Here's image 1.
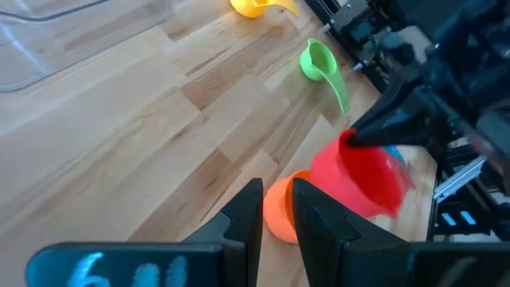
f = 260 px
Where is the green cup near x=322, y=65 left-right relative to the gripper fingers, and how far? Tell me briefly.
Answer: Looks like 10.5cm right.
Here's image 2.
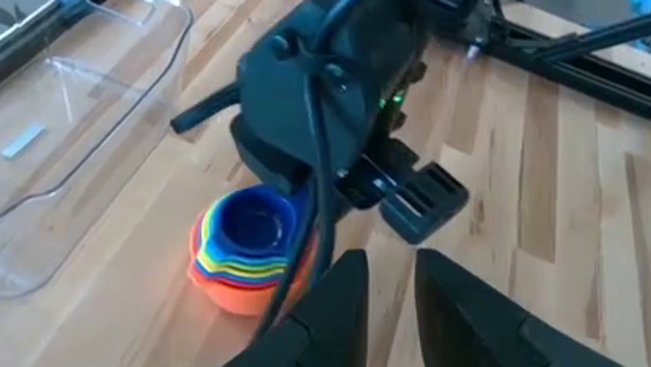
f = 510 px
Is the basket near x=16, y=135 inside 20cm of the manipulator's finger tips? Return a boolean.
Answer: False
